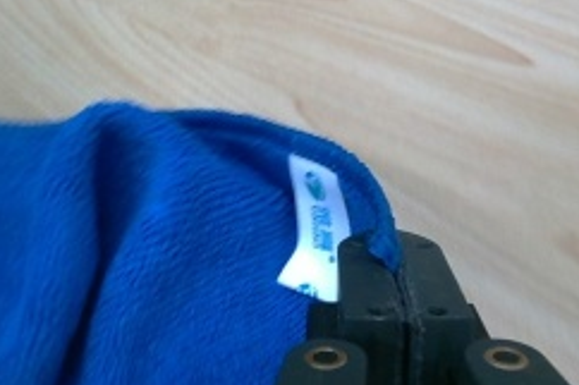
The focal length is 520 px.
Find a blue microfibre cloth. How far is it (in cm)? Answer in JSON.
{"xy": [65, 314], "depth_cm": 11.2}
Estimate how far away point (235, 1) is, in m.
0.196
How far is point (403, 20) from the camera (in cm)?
18.0
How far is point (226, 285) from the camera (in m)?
0.106
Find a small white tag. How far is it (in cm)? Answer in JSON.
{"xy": [309, 273], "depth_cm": 11.1}
